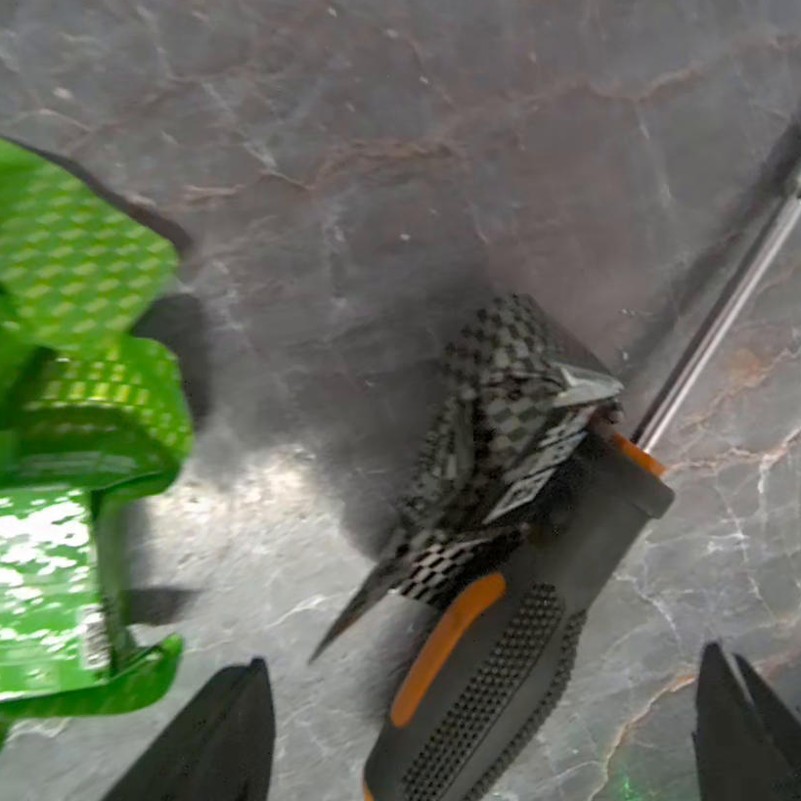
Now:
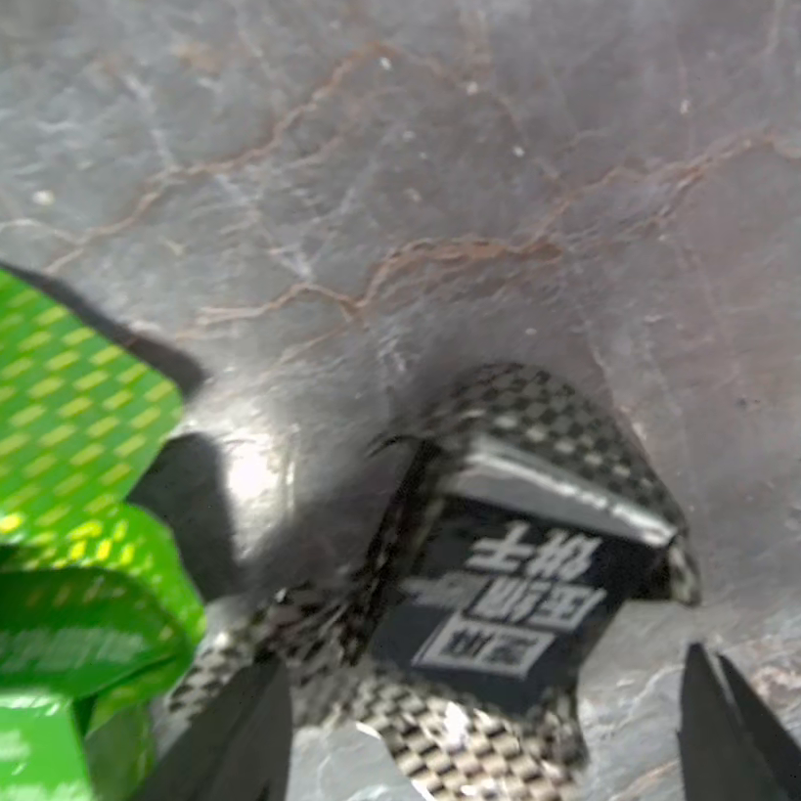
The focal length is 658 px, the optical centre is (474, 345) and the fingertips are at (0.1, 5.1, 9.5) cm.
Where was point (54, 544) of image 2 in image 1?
[79, 358]
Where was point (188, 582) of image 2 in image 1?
[182, 402]
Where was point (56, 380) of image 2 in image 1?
[80, 230]
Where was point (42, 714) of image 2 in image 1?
[62, 496]
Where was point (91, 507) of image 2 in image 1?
[111, 324]
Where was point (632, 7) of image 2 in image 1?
out of view
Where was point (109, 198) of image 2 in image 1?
[117, 96]
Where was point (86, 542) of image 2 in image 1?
[102, 363]
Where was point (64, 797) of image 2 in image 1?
[70, 580]
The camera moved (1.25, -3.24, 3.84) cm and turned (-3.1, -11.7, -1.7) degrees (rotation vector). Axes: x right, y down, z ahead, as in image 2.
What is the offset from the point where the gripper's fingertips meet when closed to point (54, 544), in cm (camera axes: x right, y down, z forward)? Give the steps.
Same point in image 1: (79, 358)
Lens distortion: small
Corrected for the turn = (79, 358) rotated by (3.1, 11.7, 1.7) degrees = (244, 314)
Disparity in y = 314 - 544 = -230 px
Pixels from centre = 314 - 345 = -31 px
Depth = (focal length × move down - pixels from centre × move ahead) / disparity = (658 × (-3.24) - (-31) × 3.84) / (-230) = (-2131.92 - (-119.04)) / (-230) = -2012.88 / (-230) = 8.8 cm
Right of the camera = (x - centre x) × depth / focal length = (54 - 474) × 8.8 / 658 = -5.6 cm
Down from the camera = (y - centre y) × depth / focal length = (544 - 345) × 8.8 / 658 = 2.7 cm
From the fingertips = (right, down, depth) - fingertips = (-5.6, 2.7, 8.8) - (0.1, 5.1, 9.5) = (-5.7, -2.4, -0.7) cm
Would closing now pinch that exact spot? no
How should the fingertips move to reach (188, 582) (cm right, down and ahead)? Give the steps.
Same point in image 1: (182, 402)
Lens distortion: small
Corrected for the turn = (182, 402) rotated by (3.1, 11.7, 1.7) degrees = (331, 357)
Disparity in y = 357 - 582 = -225 px
Pixels from centre = 357 - 345 = 12 px
Depth = (focal length × move down - pixels from centre × move ahead) / disparity = (658 × (-3.24) - 12 × 3.84) / (-225) = (-2131.92 - 46.08) / (-225) = -2178 / (-225) = 9.7 cm
Right of the camera ≈ -4.2 cm
Down from the camera ≈ 3.3 cm
From the fingertips = (right, down, depth) - fingertips = (-4.2, 3.3, 9.7) - (0.1, 5.1, 9.5) = (-4.3, -1.8, 0.2) cm
Would closing now pinch that exact spot? maybe
